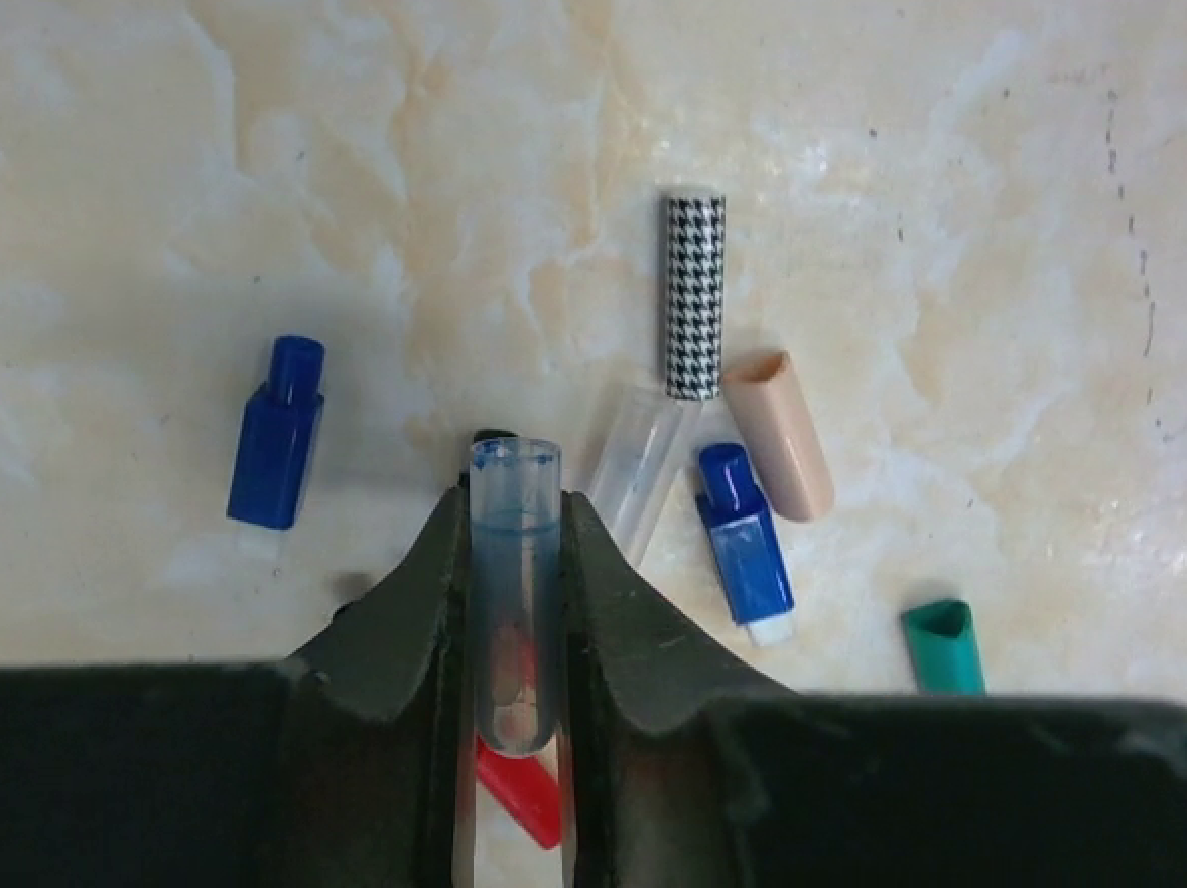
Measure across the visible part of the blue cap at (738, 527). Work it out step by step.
Actual size ≈ 3.5 cm
Edges: (712, 445), (768, 619)
Size in the image = √((768 - 712)² + (619 - 445)²) = 183 px
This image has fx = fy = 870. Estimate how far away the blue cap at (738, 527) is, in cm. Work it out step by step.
Depth = focal length × actual size / size in the image = 870 × 3.5 / 183 = 16.6 cm
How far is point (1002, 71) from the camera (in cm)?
14.2
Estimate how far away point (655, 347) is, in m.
0.159
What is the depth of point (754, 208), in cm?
15.0
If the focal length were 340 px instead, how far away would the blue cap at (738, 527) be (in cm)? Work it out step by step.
Depth = focal length × actual size / size in the image = 340 × 3.5 / 183 = 6.5 cm
